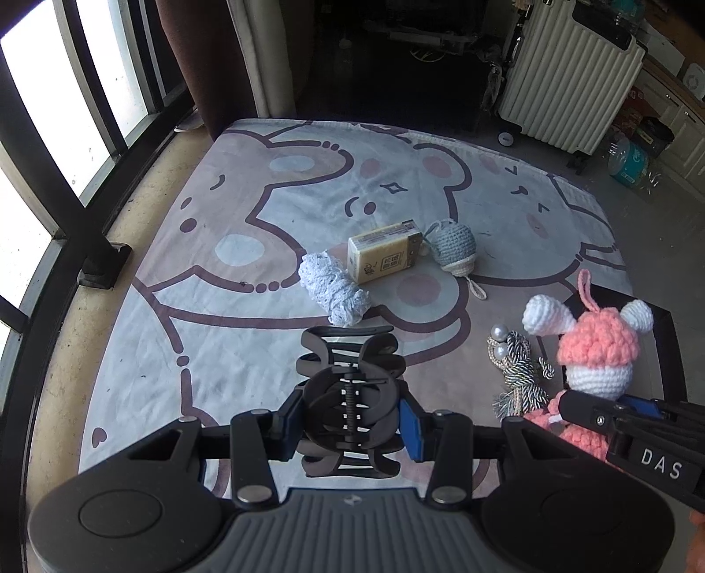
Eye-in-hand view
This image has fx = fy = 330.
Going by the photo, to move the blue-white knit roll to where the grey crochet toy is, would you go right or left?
right

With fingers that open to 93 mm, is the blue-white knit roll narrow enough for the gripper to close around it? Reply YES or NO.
YES

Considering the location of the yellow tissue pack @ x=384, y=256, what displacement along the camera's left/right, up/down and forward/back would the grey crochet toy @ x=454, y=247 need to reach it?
77 mm left, 14 mm down, 8 mm back

